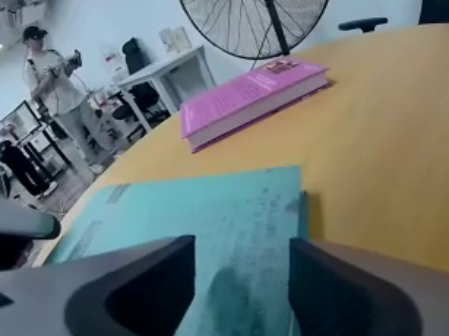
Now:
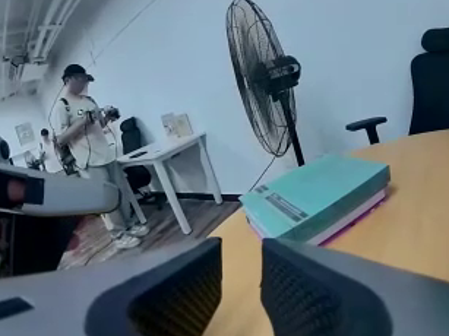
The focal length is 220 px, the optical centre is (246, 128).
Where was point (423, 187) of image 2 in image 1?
[377, 76]
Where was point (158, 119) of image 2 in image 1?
[157, 36]
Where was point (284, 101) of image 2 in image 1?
out of view
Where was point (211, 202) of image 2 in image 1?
hidden
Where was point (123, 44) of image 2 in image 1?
out of view
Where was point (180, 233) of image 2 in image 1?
hidden
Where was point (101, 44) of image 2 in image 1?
out of view
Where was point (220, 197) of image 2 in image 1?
hidden
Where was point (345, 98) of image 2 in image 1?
out of view
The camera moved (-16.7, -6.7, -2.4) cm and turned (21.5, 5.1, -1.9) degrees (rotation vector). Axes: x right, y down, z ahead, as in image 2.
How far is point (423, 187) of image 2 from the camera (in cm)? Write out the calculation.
Same point in image 1: (377, 76)
Lens distortion: too large to triangulate
Estimated depth ~ 34.9 cm
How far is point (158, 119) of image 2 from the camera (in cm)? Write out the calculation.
Same point in image 1: (157, 36)
Lens distortion: too large to triangulate
Estimated depth ~ 227.4 cm
